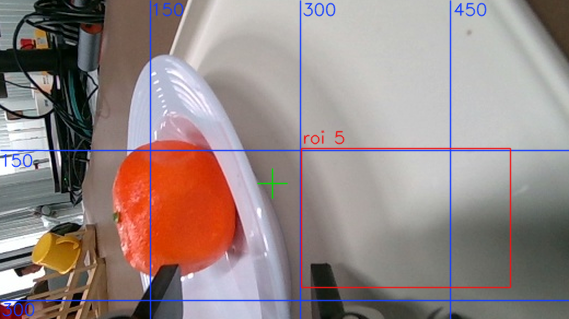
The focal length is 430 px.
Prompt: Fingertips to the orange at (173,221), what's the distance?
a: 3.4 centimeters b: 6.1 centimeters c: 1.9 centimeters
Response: b

